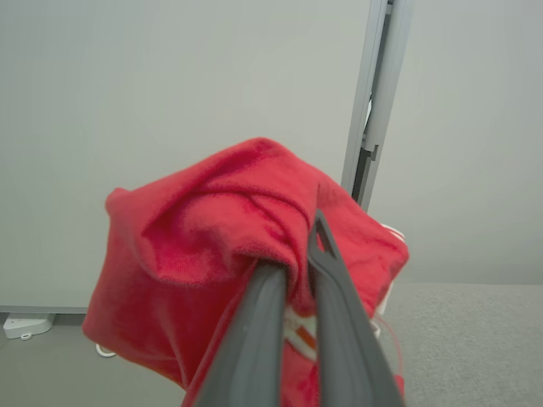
Q: depth from camera for the spot at (56, 26)
(Unit: inches) A rough figure will do.
A: 18 in
Q: In this photo, does the spot at (57, 153) lie less than 38 in from the point the shot was taken from?
A: yes
Q: Which sits closer to the camera, the spot at (478, 294) or the spot at (528, 39), in this frame?
A: the spot at (478, 294)
